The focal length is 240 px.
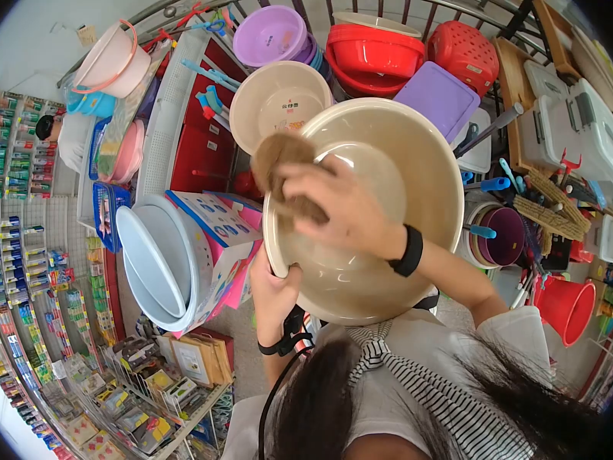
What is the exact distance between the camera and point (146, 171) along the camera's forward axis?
2.489 ft

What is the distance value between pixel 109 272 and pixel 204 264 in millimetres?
2070

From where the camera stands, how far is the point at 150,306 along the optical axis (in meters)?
0.599

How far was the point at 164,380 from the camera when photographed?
41.16 inches

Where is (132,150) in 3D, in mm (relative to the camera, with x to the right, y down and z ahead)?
(-677, -310, 693)

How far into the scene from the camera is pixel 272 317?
28.7cm

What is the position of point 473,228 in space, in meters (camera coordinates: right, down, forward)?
(0.408, -0.003, 0.466)

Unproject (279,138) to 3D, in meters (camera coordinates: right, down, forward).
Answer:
(-0.029, -0.103, 0.248)

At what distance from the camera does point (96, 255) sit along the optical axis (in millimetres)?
1571

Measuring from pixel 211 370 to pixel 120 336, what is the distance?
146.7 centimetres

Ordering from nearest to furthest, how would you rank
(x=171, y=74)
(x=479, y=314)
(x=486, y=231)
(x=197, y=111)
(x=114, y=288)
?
(x=479, y=314)
(x=486, y=231)
(x=171, y=74)
(x=197, y=111)
(x=114, y=288)

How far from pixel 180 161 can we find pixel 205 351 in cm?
119.9

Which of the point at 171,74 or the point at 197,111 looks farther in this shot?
the point at 197,111

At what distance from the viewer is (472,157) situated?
802 millimetres

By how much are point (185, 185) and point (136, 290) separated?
0.497 metres

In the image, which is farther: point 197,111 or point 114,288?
point 114,288

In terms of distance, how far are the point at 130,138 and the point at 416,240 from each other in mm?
967

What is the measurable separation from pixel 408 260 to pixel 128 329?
9.046ft

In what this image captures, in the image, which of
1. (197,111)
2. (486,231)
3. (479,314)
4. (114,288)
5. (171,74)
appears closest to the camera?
(479,314)

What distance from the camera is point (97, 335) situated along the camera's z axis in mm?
1602

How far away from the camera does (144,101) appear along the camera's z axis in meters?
0.661

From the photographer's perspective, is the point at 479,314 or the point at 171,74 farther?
the point at 171,74

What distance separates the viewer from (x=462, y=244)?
777 mm
